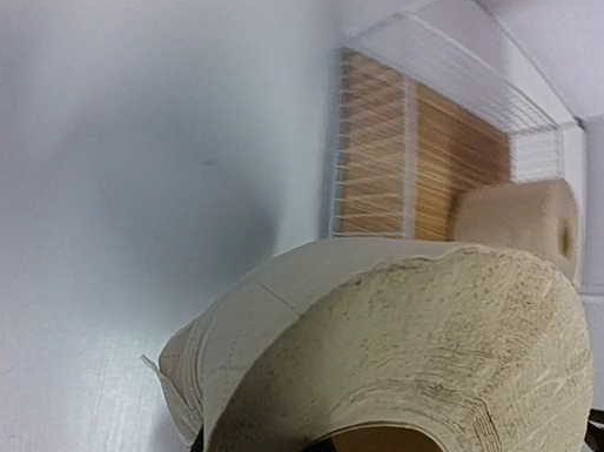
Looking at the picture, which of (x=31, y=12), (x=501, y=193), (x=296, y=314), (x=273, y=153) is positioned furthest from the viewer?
(x=501, y=193)

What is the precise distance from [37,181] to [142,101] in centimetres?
8.5

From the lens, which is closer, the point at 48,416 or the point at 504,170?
the point at 48,416

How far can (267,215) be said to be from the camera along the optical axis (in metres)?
0.285

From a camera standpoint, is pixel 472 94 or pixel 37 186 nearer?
pixel 37 186

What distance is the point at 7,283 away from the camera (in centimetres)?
18.7

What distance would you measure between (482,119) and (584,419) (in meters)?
0.426

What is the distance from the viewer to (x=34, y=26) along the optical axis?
0.193 m

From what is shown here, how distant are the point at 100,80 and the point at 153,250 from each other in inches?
4.55

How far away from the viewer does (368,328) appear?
2.66 inches

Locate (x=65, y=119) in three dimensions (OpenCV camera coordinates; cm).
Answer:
(-14.3, -6.6, 20.8)

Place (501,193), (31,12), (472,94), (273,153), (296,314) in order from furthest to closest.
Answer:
(472,94) → (501,193) → (273,153) → (31,12) → (296,314)

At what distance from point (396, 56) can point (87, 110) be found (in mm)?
287

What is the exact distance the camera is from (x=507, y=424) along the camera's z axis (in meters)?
0.080

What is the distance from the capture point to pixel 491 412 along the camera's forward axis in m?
0.079

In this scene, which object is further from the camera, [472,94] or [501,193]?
[472,94]

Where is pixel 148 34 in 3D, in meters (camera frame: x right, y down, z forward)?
(-0.102, -0.131, 0.237)

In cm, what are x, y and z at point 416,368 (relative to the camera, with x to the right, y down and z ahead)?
(2.3, 2.7, 7.3)

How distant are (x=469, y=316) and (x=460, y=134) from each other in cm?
38.1

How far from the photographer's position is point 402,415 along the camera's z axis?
0.247 ft

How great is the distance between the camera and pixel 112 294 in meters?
0.223

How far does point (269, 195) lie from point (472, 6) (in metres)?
0.440

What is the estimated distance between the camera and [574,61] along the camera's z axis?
571 millimetres
